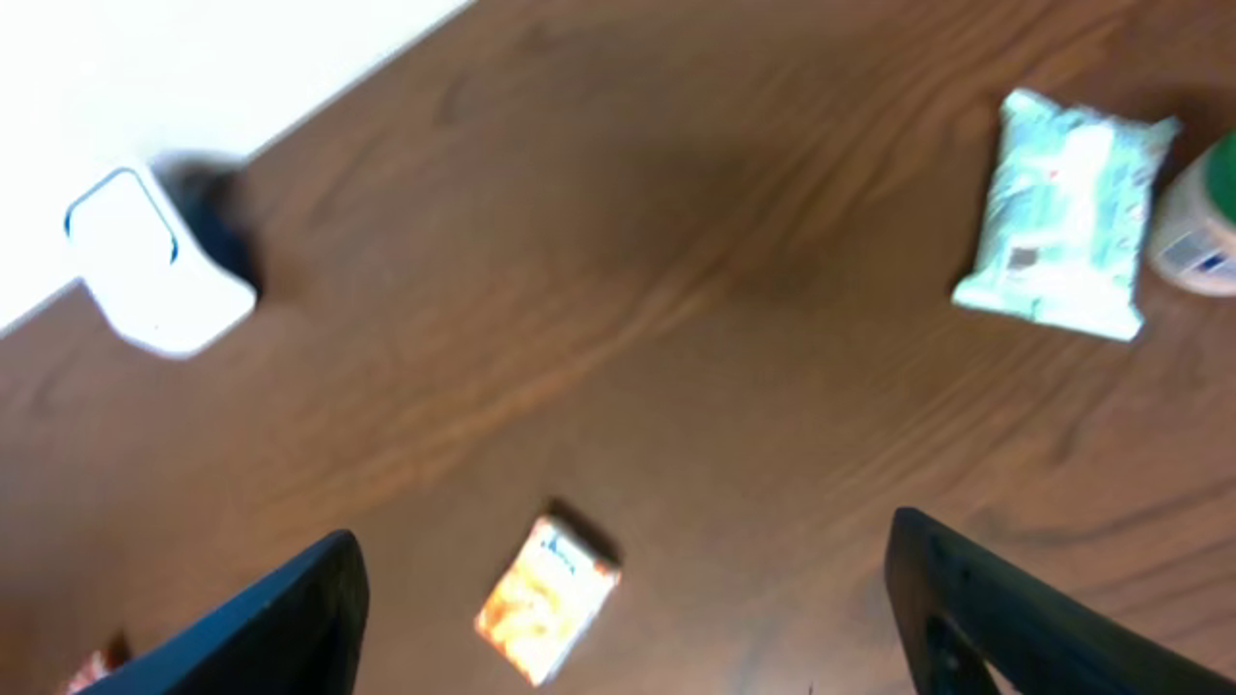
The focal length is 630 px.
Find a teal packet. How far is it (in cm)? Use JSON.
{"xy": [1053, 278], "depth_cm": 33.1}
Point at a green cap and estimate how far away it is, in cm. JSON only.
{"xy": [1217, 192], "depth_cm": 28.0}
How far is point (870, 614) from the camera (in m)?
0.33
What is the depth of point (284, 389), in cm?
48.1
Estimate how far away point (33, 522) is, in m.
0.52
